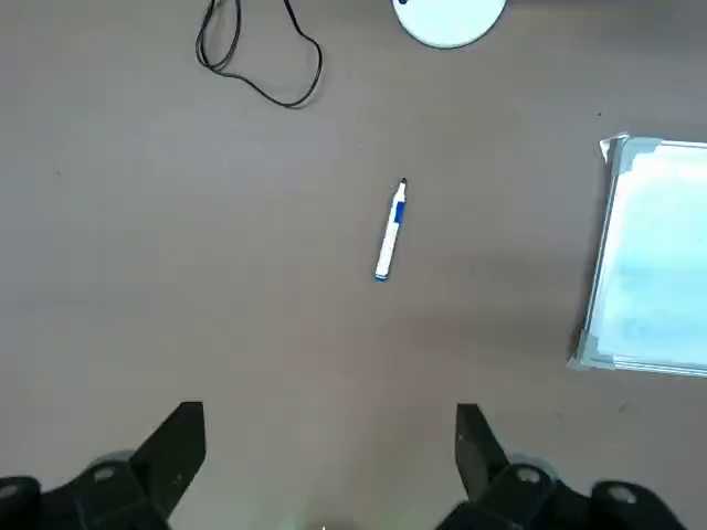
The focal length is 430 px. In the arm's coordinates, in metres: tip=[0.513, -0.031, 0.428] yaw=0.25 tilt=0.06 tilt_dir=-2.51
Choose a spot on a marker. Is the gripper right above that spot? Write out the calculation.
Marker: at (399, 199)
Going straight down, the gripper lands at: (372, 261)
Error right in the image ≈ 0.034 m
Error up in the image ≈ 0.082 m
Image right, in the arm's axes = (cos(yaw), sin(yaw)) = (cos(0.25), sin(0.25)) = (0.969, 0.247)
Image up, in the arm's axes = (-sin(yaw), cos(yaw)) = (-0.247, 0.969)
Move = error right · image right + error up · image up = 0.034 · (0.969, 0.247) + 0.082 · (-0.247, 0.969) = (0.013, 0.088) m
New position = tip + move = (0.513, -0.031) + (0.013, 0.088) = (0.526, 0.057) m
Distance to move = √(0.013² + 0.088²) = 0.089 m
Lined up (within 0.02 m)? 0.089 ≥ 0.02, so no
